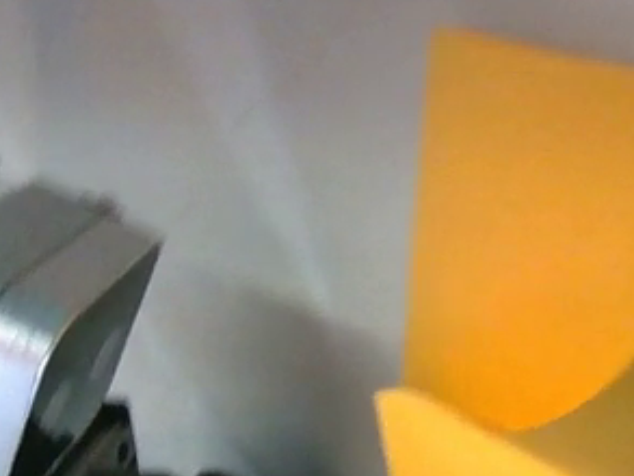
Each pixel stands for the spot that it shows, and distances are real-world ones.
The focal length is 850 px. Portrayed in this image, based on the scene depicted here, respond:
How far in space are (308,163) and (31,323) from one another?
87 mm

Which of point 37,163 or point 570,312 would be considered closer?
point 570,312

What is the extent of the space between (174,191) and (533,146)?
0.132 m

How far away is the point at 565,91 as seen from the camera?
0.437ft

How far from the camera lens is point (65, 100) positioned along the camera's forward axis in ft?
1.000

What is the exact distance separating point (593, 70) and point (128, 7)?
165 mm

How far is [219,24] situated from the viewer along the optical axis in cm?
21.8

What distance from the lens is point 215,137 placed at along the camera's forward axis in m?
0.226

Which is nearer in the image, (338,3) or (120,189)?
(338,3)

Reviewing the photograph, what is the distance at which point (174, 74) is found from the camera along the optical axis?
0.240 metres

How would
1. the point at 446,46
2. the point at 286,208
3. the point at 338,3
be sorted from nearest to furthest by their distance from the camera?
the point at 446,46, the point at 338,3, the point at 286,208

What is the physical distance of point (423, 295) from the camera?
0.167 meters

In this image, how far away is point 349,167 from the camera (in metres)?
0.182

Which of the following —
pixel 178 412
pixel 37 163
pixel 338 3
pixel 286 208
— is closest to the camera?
pixel 338 3

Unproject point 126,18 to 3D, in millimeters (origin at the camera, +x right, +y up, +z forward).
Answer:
(-52, 62, 260)

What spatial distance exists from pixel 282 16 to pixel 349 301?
0.212 feet

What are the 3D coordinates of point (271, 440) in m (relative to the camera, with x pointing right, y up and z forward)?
(-0.011, -0.052, 0.221)

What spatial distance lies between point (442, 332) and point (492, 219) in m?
0.026

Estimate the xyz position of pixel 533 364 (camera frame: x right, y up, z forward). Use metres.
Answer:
(0.038, -0.022, 0.144)

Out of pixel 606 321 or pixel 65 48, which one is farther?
pixel 65 48

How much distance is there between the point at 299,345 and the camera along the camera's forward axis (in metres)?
0.205

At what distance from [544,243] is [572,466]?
3.8 cm

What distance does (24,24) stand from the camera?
1.073 ft
